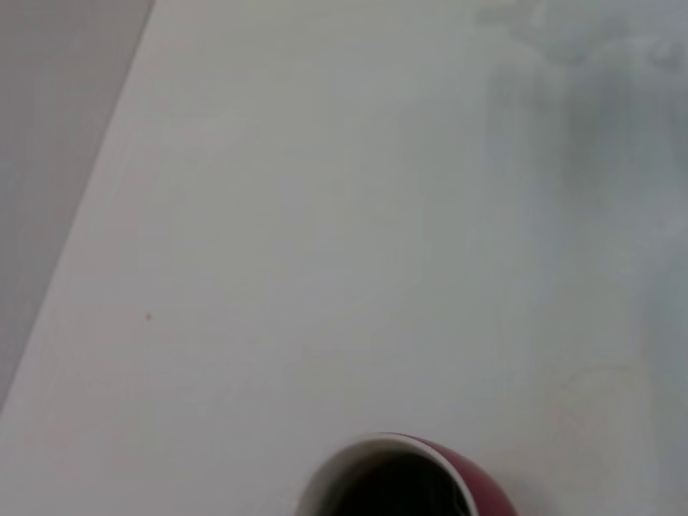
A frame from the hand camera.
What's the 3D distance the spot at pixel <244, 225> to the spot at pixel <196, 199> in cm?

6.0 centimetres

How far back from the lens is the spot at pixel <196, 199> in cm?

52.9 centimetres

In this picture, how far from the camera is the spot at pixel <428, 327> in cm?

39.6 centimetres

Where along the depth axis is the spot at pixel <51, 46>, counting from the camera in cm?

56.7 centimetres

